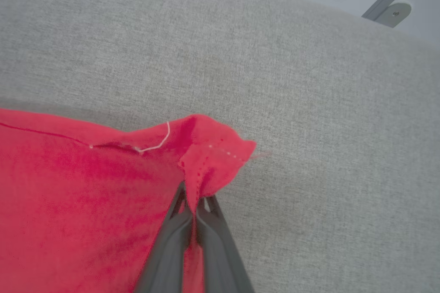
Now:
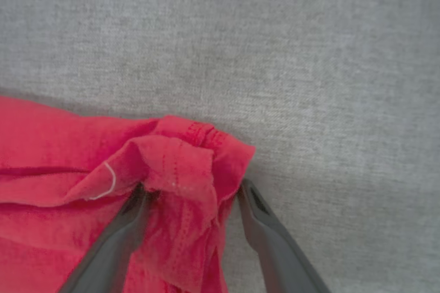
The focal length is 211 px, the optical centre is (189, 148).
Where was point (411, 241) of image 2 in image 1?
out of view
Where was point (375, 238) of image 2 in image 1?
out of view
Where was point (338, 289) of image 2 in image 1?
out of view
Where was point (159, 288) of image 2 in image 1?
out of view
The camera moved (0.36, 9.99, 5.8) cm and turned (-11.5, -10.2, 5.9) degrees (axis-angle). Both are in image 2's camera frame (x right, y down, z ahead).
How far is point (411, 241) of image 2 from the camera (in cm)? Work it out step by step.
Same point in image 1: out of view, so can't triangulate
Estimated depth ≈ 8.7 cm
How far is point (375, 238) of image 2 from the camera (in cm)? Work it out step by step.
Same point in image 1: out of view, so can't triangulate
Estimated depth ≈ 8.8 cm
